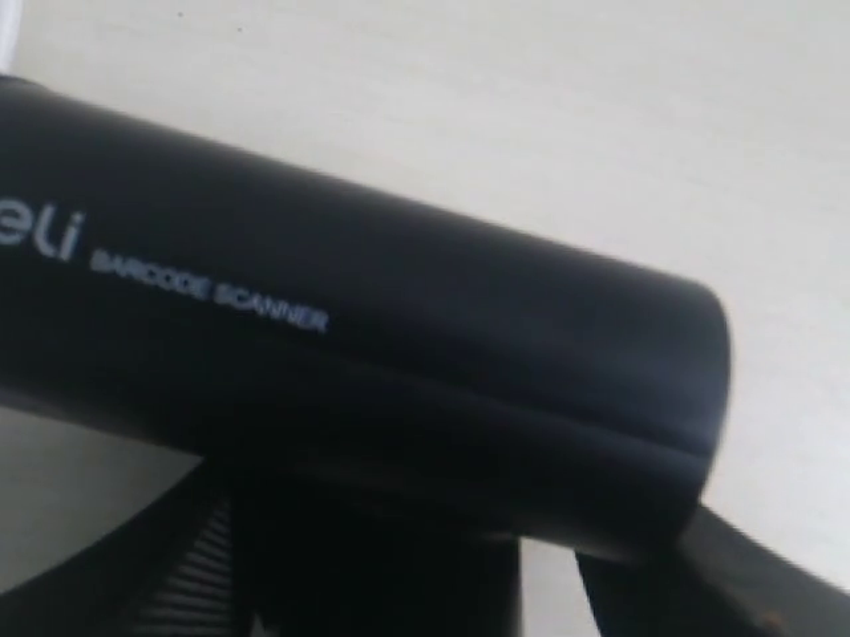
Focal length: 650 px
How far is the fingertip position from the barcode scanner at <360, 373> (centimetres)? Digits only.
6.0
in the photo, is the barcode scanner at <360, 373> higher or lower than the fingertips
higher
